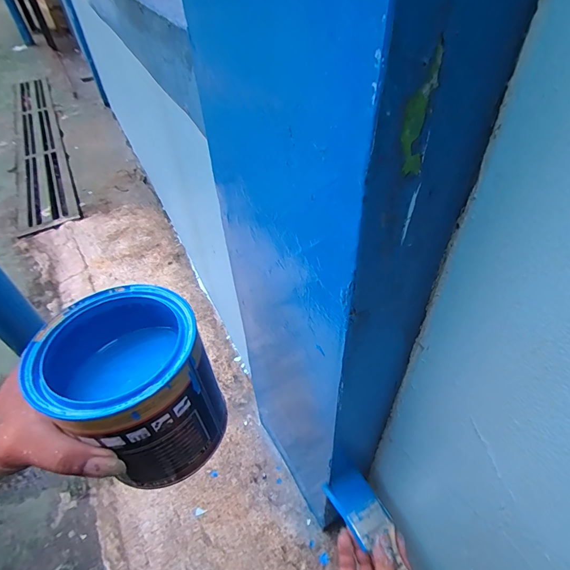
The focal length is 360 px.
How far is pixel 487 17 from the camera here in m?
0.134

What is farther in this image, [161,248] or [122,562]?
[161,248]

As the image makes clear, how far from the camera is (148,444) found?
0.246 m

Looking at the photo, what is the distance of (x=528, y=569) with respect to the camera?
263 mm

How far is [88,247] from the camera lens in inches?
53.14

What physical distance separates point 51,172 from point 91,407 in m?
2.164

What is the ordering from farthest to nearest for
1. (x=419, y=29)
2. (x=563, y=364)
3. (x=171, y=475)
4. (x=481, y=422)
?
(x=171, y=475), (x=481, y=422), (x=563, y=364), (x=419, y=29)

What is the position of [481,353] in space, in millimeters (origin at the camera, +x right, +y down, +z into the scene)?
(131, 46, 233)

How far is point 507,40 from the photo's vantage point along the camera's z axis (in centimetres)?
14.6

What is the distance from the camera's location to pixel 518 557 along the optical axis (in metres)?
0.268

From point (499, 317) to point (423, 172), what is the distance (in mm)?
103

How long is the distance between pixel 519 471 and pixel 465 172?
7.98 inches

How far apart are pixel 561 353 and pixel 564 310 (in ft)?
0.084

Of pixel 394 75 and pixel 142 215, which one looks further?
pixel 142 215

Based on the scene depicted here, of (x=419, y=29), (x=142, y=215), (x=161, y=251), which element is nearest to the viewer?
(x=419, y=29)

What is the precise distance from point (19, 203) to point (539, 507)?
205.3 centimetres

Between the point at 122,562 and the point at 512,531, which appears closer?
the point at 512,531

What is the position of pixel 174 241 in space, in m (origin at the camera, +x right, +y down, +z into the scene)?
(-0.382, -0.148, 1.293)

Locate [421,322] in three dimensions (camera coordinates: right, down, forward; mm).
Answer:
(106, 29, 274)

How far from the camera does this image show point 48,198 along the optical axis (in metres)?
1.762

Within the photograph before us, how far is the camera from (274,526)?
24.46 inches

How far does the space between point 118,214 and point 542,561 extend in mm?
1551

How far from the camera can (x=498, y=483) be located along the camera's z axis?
25.8cm
